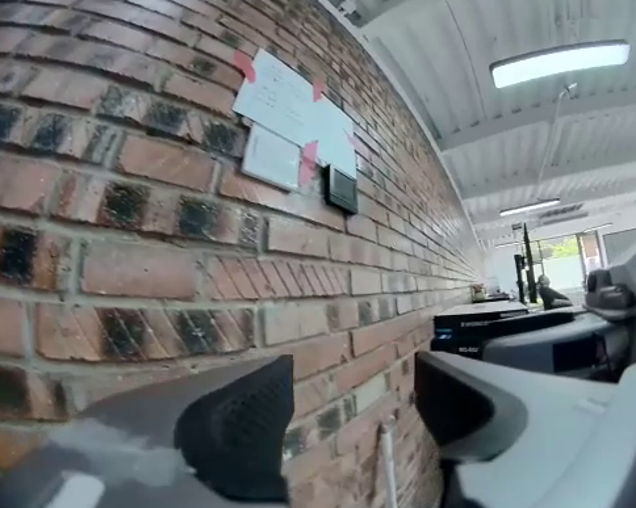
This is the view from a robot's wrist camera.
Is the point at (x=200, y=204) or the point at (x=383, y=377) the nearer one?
the point at (x=200, y=204)
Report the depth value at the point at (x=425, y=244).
73.8 cm
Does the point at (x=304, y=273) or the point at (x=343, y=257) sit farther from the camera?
the point at (x=343, y=257)
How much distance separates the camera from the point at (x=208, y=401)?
4.8 cm
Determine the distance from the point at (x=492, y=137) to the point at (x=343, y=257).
233.5 cm
